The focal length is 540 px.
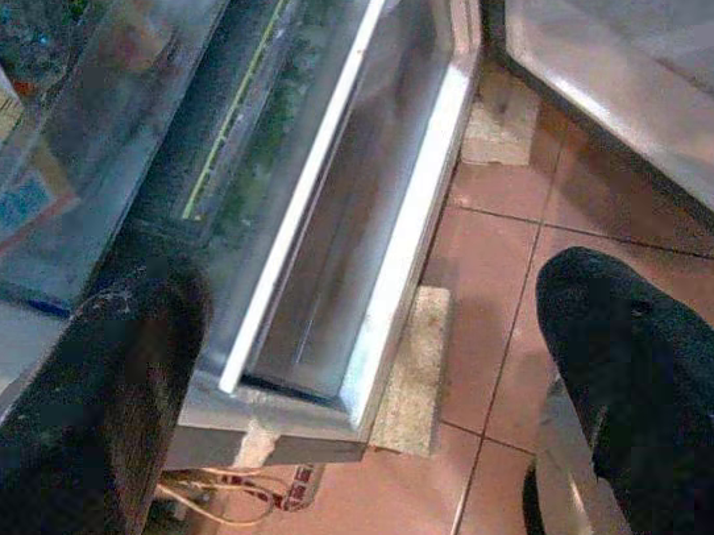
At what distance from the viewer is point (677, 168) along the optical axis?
57.0 centimetres

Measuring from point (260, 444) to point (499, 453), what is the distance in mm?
403

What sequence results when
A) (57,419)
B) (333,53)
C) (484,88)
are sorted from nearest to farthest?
(57,419)
(333,53)
(484,88)

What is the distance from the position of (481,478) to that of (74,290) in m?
0.518

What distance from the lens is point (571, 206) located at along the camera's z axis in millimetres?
736

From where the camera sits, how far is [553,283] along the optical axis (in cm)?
9.7

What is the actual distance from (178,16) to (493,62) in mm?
492

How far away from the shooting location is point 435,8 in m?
0.552

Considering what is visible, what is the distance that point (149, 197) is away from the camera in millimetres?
408

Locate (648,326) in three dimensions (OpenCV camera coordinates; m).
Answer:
(0.038, 0.008, 0.070)

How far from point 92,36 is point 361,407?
452 millimetres

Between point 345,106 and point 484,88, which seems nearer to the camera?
point 345,106

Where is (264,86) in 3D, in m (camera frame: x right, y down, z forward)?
(-0.076, -0.148, 0.428)

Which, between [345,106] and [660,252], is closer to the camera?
[345,106]

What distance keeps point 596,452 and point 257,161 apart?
36.4cm

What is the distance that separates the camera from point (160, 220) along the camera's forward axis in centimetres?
40.1

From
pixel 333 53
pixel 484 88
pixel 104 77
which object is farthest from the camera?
pixel 484 88

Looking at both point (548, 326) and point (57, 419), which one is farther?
point (548, 326)

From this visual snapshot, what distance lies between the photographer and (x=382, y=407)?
2.213 ft

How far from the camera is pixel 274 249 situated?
0.375 meters

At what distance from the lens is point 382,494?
68.0 cm

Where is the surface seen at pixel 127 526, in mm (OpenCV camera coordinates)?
(-30, 34, 68)

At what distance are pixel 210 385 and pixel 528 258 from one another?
20.23 inches
